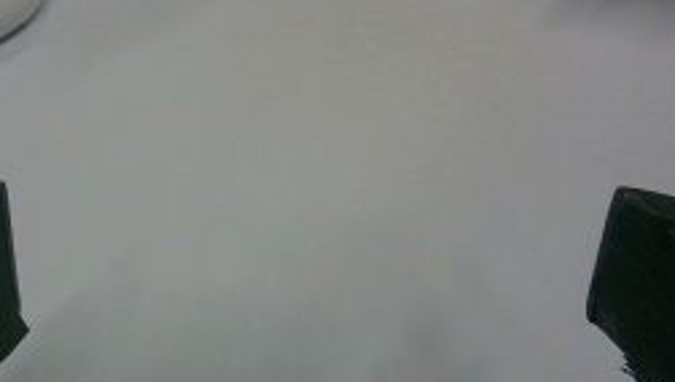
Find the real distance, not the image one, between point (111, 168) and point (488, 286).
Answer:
approx 0.130 m
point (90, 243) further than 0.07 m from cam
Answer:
yes
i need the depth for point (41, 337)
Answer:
Roughly 0.150 m from the viewpoint.
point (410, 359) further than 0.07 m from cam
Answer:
yes
